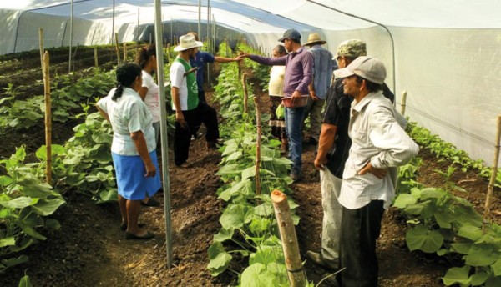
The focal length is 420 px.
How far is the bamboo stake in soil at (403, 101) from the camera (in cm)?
467.6
